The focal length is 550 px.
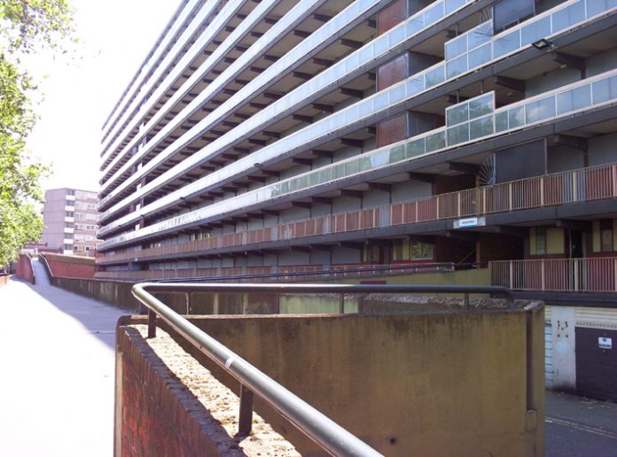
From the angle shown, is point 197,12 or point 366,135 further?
point 197,12

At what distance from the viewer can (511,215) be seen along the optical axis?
1908 centimetres

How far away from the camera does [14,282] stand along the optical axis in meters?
72.1

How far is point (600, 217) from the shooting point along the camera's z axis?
17.3 metres

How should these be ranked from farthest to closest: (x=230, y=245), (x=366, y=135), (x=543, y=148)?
(x=230, y=245)
(x=366, y=135)
(x=543, y=148)

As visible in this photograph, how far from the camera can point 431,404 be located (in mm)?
6281

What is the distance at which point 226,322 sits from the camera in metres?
5.13

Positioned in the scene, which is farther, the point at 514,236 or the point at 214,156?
the point at 214,156

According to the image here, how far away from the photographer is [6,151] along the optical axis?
19.5 meters

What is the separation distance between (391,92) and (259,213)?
1653 cm

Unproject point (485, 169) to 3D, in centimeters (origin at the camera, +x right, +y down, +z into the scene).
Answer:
(719, -240, 2219)

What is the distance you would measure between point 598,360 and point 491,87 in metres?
11.2

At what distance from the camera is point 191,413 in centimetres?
296

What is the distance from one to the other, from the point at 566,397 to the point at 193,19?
51677mm

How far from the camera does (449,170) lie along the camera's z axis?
23.9 metres

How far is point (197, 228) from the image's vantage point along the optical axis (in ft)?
169

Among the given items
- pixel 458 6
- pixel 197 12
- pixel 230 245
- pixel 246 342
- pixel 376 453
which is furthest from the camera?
pixel 197 12

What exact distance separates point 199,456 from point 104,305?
100 ft

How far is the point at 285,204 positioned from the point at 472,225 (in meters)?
16.5

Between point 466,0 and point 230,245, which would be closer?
point 466,0

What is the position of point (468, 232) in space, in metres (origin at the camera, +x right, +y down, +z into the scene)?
(6.41, 0.16, 21.84)

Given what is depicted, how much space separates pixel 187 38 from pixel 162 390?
58.0 m

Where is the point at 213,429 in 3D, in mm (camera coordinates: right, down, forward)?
(-470, 995, 2691)
